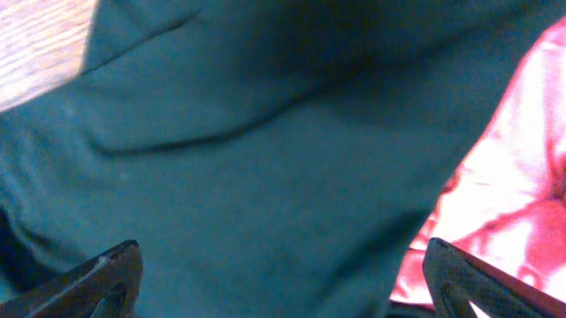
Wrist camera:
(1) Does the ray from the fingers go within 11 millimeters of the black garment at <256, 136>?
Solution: nope
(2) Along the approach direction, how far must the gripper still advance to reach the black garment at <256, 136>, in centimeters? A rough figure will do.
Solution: around 14 centimeters
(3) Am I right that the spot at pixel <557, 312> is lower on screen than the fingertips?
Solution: yep
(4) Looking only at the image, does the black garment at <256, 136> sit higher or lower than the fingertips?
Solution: higher
